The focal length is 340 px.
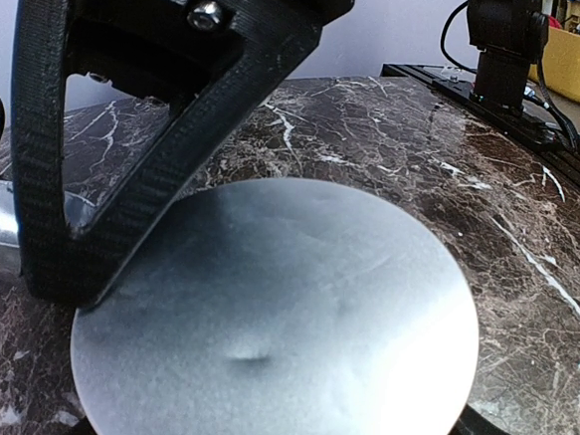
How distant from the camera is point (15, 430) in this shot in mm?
82

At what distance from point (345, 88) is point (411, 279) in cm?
35.0

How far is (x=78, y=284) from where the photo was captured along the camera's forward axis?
0.06 m

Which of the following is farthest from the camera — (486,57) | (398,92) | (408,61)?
(408,61)

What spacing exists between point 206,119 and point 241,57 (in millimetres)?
15

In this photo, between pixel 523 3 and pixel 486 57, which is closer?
pixel 523 3

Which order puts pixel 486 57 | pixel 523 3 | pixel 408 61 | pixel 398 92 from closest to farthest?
pixel 523 3, pixel 486 57, pixel 398 92, pixel 408 61

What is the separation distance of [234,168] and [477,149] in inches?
8.10

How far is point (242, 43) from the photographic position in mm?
62

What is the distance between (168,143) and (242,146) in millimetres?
196

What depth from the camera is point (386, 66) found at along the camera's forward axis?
501 mm

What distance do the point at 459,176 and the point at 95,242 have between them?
0.774 feet

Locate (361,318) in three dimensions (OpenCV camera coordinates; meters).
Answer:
(0.014, 0.019, 0.064)

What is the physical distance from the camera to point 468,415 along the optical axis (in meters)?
0.06

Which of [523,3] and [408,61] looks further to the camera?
[408,61]

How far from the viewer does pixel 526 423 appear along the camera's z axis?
9.2 centimetres

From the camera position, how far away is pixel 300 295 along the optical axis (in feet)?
0.22

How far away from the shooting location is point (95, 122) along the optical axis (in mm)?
304

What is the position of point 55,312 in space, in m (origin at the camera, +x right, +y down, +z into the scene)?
(-0.109, 0.045, 0.129)

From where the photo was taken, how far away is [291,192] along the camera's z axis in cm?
8.7

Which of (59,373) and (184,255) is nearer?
(184,255)

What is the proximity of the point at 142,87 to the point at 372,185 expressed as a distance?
6.33 inches

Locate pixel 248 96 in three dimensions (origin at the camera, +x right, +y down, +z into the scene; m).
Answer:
(-0.008, -0.025, 0.066)
